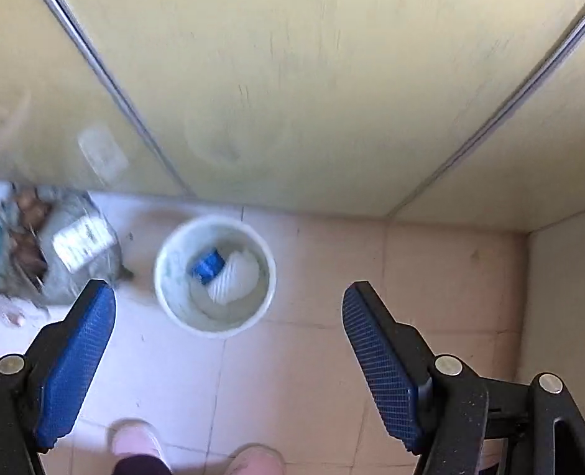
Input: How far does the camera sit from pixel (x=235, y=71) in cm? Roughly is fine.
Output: 25 centimetres
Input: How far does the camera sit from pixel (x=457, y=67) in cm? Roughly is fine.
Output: 21 centimetres
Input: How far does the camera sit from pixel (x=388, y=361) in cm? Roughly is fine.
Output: 8 centimetres
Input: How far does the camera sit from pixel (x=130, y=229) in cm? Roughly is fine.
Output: 72 centimetres
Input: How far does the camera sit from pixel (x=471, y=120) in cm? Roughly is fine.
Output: 28 centimetres
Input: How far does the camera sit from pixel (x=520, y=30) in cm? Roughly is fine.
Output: 17 centimetres
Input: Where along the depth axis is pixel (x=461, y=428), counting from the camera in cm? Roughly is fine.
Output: 6 centimetres
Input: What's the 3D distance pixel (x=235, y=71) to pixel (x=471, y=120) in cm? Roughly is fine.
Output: 20 centimetres
